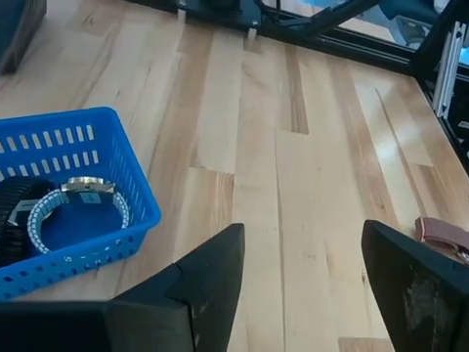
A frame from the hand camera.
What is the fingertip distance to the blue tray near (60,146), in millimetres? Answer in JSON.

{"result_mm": 222}

